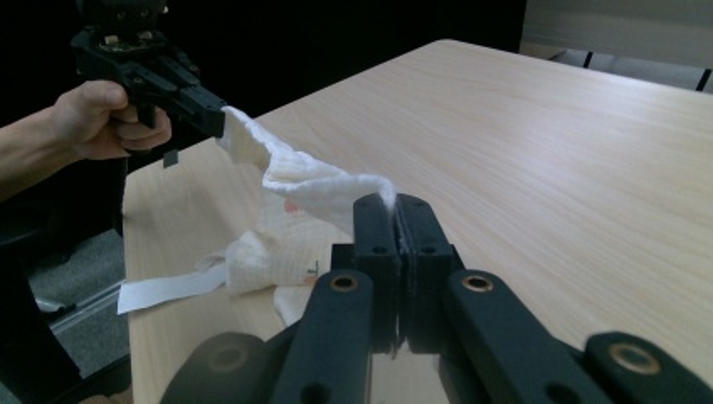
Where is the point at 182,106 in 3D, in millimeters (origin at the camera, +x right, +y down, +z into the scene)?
(-129, -70, 271)

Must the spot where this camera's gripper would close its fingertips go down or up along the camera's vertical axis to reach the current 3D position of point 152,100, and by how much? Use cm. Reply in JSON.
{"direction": "up", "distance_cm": 8.3}

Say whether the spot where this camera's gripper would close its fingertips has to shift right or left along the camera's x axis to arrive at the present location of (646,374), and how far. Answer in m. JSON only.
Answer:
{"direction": "right", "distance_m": 0.031}

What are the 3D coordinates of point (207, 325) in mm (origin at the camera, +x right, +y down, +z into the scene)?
(-117, 98, 287)

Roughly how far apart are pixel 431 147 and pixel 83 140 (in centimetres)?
34.5

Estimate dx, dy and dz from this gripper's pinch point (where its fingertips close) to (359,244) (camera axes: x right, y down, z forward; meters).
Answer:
(-0.008, 0.003, -0.031)

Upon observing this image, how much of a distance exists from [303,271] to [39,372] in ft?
1.332

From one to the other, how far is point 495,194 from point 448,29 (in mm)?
1009

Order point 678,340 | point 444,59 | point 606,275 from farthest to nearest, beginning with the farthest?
point 444,59 > point 606,275 > point 678,340

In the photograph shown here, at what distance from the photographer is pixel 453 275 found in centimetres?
7.3

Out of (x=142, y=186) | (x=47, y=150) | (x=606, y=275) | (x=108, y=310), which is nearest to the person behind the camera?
(x=606, y=275)

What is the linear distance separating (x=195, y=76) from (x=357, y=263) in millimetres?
284

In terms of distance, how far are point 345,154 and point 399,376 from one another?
27.4 cm

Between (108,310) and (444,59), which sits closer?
(444,59)

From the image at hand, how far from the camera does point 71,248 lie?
1.567 meters

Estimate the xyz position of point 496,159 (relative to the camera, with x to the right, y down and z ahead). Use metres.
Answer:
(0.145, -0.044, 0.376)

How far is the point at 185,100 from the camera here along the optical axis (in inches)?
10.68

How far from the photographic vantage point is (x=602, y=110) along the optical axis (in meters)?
0.403

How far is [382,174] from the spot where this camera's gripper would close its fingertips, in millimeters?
286

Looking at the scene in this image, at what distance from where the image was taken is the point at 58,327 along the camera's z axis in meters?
1.225

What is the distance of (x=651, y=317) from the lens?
223mm

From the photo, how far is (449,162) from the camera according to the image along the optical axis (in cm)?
38.7

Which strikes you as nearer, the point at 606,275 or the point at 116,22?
the point at 606,275

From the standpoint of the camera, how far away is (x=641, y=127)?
367 mm

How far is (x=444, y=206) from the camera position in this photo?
33.7cm

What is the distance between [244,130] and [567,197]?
0.270 m

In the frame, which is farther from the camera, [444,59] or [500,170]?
[444,59]
